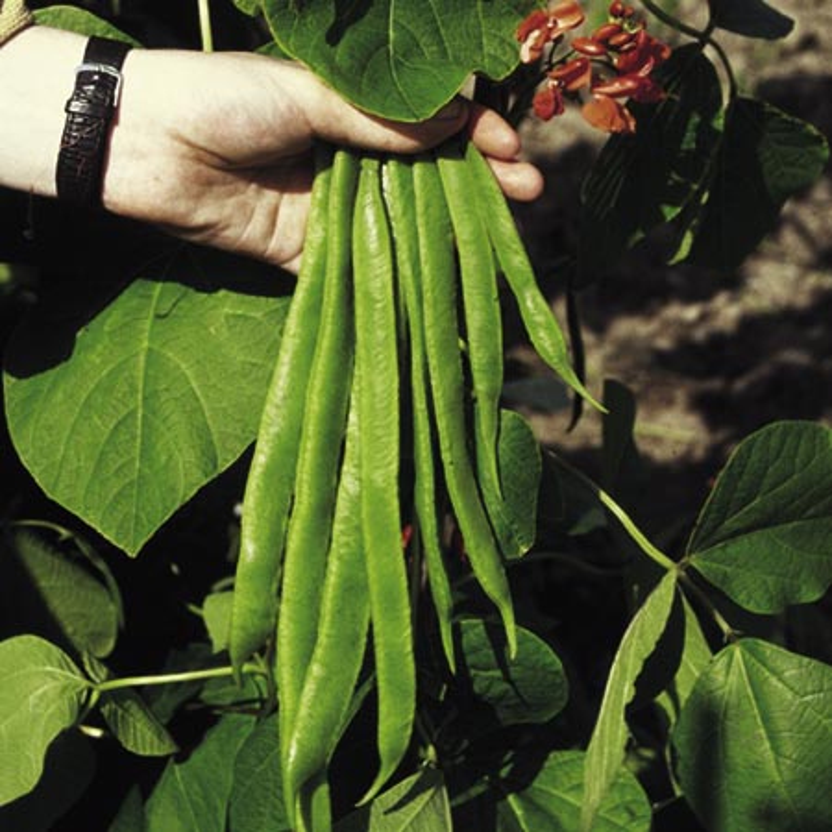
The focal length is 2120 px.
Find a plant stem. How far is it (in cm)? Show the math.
Pixel: (176, 677)
Endpoints: (95, 686), (261, 668)
Size in pixels = sqrt((261 - 95)^2 + (686 - 668)^2) = 167 px
True size: about 6.6 cm
Distance from the camera = focal length * true size / size in pixels = 2120 * 6.6 / 167 = 83.8 cm
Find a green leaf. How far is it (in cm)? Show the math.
Pixel: (653, 165)
Endpoints: (581, 281), (712, 65)
Size in pixels = sqrt((712 - 581)^2 + (281 - 65)^2) = 253 px
True size: about 10.1 cm
Distance from the camera = focal length * true size / size in pixels = 2120 * 10.1 / 253 = 84.6 cm
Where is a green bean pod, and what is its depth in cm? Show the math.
Pixel: (381, 474)
Endpoints: (370, 158), (387, 779)
Size in pixels = sqrt((387 - 370)^2 + (779 - 158)^2) = 621 px
True size: about 21.9 cm
Distance from the camera = focal length * true size / size in pixels = 2120 * 21.9 / 621 = 74.8 cm
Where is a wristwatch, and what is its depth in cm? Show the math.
Pixel: (89, 122)
Endpoints: (73, 204), (106, 39)
Size in pixels = sqrt((106 - 73)^2 + (204 - 39)^2) = 168 px
True size: about 6.2 cm
Distance from the camera = focal length * true size / size in pixels = 2120 * 6.2 / 168 = 78.2 cm
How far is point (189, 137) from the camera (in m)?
0.78
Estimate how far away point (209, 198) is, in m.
0.81
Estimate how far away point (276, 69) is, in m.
0.78
